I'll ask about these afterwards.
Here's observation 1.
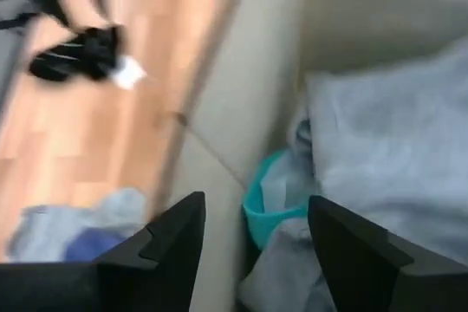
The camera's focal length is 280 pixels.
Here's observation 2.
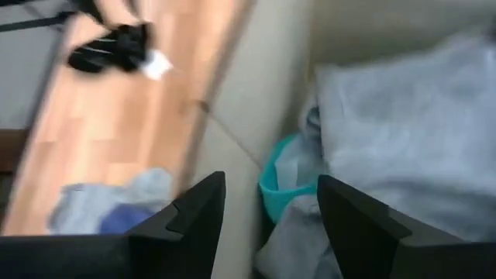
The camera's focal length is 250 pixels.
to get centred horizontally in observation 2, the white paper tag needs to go right.
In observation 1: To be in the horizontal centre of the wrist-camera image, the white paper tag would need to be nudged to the right.
